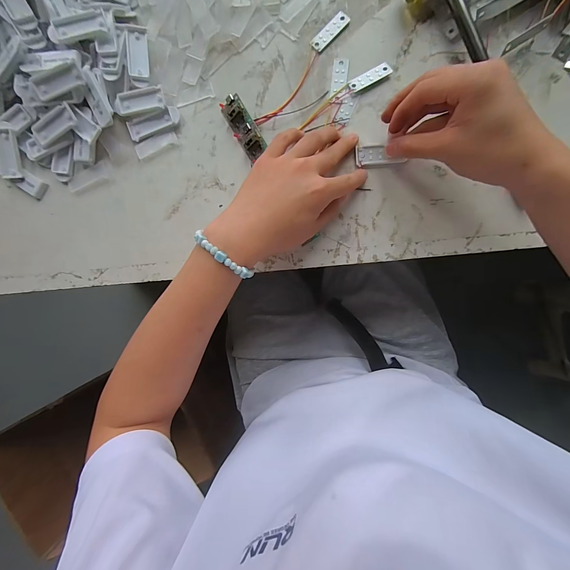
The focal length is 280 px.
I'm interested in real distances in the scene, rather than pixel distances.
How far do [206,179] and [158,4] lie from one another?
0.590 ft

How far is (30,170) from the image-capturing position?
31.3 cm

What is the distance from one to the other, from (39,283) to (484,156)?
0.466 meters

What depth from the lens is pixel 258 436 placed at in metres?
0.330

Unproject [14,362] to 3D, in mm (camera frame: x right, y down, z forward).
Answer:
(-1224, 350, 1283)

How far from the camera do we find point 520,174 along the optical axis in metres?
0.217

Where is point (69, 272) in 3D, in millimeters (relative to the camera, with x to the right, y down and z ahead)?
(-248, -15, 326)

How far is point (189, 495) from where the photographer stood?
0.244 meters

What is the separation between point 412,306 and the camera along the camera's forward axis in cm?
43.9

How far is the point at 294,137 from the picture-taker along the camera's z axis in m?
0.272

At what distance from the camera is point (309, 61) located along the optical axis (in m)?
0.301

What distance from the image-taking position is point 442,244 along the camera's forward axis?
305mm

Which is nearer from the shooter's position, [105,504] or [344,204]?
[105,504]

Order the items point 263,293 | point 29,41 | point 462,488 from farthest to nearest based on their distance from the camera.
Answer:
point 263,293 > point 29,41 > point 462,488

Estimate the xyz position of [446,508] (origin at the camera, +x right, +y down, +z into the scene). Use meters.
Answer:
(0.108, 0.149, 0.190)

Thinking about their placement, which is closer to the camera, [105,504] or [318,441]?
[105,504]

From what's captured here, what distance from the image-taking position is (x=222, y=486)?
0.865ft

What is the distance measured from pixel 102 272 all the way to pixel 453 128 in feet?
1.222

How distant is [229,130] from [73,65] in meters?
0.153

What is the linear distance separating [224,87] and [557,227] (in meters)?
0.344

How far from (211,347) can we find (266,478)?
379 millimetres

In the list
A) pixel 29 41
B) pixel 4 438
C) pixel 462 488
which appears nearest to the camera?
pixel 462 488

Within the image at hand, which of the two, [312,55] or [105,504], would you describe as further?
[312,55]
